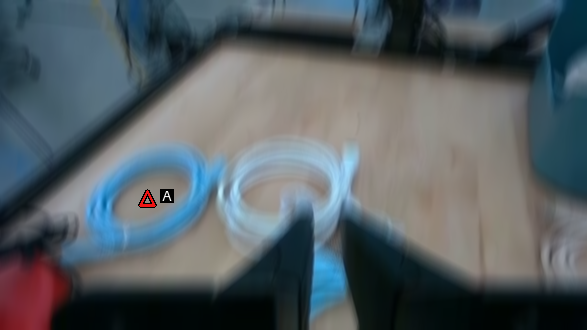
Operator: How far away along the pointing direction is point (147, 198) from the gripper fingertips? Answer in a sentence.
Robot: The forward offset of point (147, 198) from the gripper's fingertips along the approach axis is 222 mm.
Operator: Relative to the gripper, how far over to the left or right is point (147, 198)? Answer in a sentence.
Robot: The sideways correction needed to align the end effector with point (147, 198) is 188 mm left.
